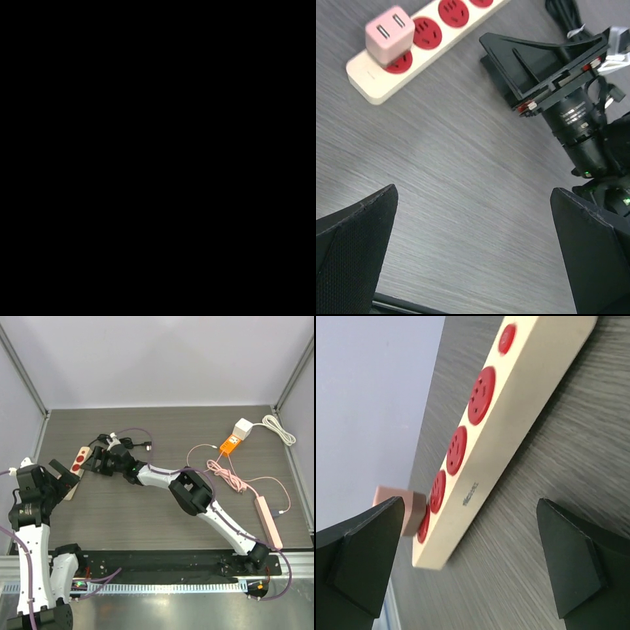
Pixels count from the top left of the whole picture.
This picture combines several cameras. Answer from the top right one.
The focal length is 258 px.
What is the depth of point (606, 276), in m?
0.088
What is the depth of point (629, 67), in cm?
51.9
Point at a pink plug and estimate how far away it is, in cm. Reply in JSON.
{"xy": [390, 33], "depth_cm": 22.4}
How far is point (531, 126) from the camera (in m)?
0.412
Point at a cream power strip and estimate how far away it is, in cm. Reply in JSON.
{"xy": [436, 39], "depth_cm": 28.7}
